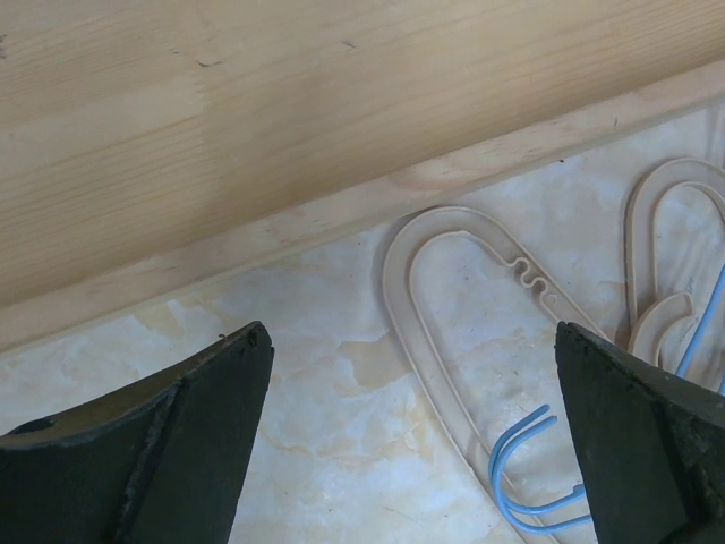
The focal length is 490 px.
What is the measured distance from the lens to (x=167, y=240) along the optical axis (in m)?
0.250

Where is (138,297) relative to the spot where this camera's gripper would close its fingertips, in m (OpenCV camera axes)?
(-0.104, -0.009, 0.056)

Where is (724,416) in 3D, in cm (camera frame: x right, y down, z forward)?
(5.8, 2.3, 7.3)

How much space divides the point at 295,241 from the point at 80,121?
129 millimetres

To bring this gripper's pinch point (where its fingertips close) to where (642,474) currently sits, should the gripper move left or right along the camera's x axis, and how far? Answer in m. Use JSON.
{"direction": "right", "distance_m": 0.038}

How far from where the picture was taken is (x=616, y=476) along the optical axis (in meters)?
0.099

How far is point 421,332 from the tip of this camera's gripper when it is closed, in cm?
11.5

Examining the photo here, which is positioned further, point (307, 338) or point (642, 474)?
point (307, 338)

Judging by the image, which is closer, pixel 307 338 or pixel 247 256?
pixel 247 256

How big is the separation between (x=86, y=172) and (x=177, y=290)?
0.090 metres

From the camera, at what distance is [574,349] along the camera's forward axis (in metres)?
0.125

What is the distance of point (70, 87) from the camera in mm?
248

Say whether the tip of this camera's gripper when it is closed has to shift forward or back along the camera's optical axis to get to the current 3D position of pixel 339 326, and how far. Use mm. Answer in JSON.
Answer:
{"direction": "forward", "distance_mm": 112}

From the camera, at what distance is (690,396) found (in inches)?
3.32

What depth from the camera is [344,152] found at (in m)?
0.255

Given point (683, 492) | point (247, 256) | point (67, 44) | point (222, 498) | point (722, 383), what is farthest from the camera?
point (722, 383)

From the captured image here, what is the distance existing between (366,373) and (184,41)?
0.626 feet

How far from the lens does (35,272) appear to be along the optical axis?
24.7cm

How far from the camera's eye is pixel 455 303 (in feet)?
0.862

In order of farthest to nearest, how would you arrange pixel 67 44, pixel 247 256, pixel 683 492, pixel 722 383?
pixel 722 383, pixel 67 44, pixel 247 256, pixel 683 492

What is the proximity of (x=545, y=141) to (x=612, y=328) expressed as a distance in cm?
12.3

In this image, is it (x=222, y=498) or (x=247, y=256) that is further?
(x=247, y=256)

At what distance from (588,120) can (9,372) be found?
0.299 meters

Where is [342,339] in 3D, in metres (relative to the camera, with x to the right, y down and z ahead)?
(-0.010, 0.035, 0.260)

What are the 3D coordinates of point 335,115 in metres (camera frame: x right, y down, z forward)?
(-0.013, -0.081, 0.255)

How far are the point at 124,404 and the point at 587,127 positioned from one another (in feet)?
0.687

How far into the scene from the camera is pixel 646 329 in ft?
0.865
